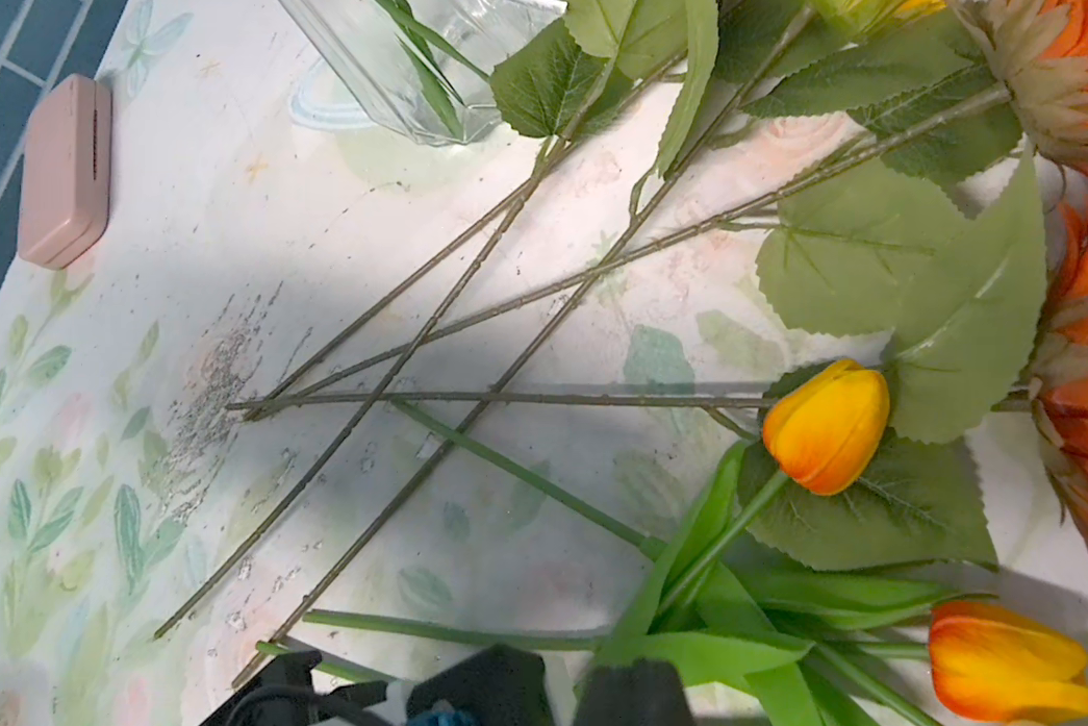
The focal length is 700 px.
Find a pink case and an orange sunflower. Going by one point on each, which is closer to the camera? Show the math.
Pink case: pixel (67, 149), depth ≈ 56.3 cm
Orange sunflower: pixel (1059, 49), depth ≈ 22.1 cm
Depths: 22.1 < 56.3
Closer to the camera: orange sunflower
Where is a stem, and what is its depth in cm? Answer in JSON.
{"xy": [317, 618], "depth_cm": 34.9}
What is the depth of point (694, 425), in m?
0.302
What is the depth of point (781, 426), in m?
0.242
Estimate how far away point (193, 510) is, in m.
0.416
